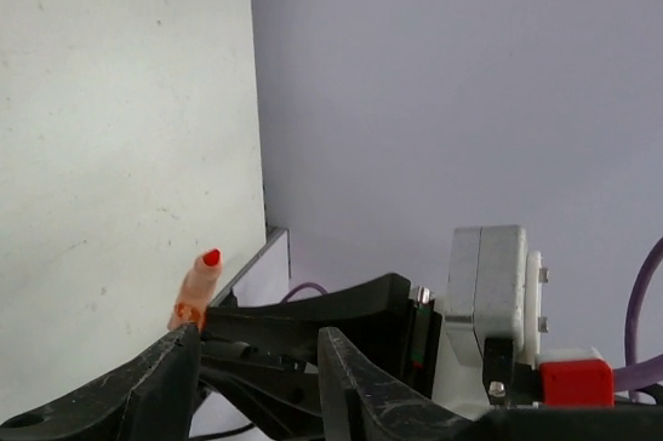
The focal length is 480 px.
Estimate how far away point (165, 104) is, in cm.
43.3
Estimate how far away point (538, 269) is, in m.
0.16
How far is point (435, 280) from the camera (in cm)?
71.2
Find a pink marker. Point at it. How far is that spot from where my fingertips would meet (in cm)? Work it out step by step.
Where the fingertips would meet: pixel (257, 337), depth ≈ 14.9 cm
Pink marker: pixel (188, 303), depth ≈ 19.9 cm
Forward = object depth − fingertip depth = 19.9 − 14.9 = 5.0 cm
Right of the fingertips ≈ -3.1 cm
Down from the fingertips ≈ -0.8 cm
Distance = √(forward² + right² + down²) = √(5.0² + (-3.1)² + (-0.8)²) = 5.9 cm
